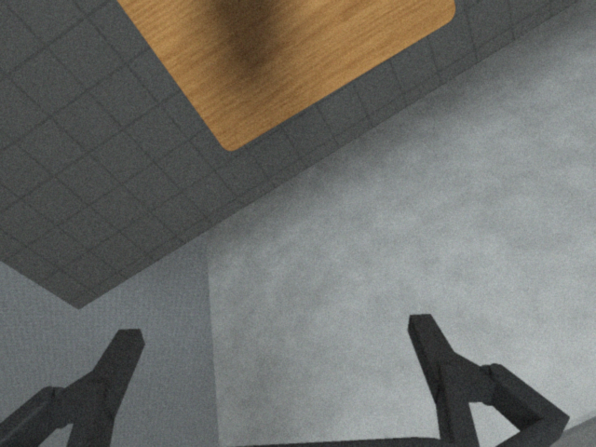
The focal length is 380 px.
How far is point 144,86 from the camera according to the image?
1.083 ft

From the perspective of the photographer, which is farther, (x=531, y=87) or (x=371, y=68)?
(x=531, y=87)

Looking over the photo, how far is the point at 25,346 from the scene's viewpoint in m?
1.429

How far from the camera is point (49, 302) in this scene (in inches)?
52.72

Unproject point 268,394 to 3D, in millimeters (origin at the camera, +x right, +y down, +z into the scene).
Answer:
(-45, 262, 589)

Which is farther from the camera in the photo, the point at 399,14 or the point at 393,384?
the point at 393,384

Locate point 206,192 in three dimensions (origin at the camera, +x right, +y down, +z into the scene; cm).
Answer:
(-9.6, -3.3, 40.2)

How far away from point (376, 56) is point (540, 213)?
0.381 m

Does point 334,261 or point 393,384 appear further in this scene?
point 334,261

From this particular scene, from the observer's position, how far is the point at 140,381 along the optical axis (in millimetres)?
1690

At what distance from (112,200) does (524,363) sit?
0.493 meters

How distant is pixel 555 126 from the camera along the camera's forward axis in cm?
66.6

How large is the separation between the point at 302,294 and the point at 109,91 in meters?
0.469

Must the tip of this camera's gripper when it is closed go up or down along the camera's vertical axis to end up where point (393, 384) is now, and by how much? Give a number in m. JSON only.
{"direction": "down", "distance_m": 0.169}

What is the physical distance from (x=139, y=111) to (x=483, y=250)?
1.639ft

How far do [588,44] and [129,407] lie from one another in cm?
208.0

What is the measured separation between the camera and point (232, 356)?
67.6 centimetres

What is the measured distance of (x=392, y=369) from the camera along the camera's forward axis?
0.522m

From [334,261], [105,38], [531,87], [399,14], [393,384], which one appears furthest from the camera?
[531,87]

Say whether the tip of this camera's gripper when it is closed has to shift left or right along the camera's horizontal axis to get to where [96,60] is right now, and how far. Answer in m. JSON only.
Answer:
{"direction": "left", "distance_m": 0.154}

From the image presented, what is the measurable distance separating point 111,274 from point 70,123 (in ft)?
0.576

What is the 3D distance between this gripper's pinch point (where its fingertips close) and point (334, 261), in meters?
0.557

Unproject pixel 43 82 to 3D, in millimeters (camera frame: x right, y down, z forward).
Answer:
(-206, -114, 311)

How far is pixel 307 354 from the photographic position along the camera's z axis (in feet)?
1.979

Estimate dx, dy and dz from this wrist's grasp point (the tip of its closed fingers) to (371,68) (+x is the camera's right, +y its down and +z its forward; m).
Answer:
(0.079, -0.191, 0.209)

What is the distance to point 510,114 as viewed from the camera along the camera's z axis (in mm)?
740

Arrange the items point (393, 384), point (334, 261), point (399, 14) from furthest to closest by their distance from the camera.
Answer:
1. point (334, 261)
2. point (393, 384)
3. point (399, 14)
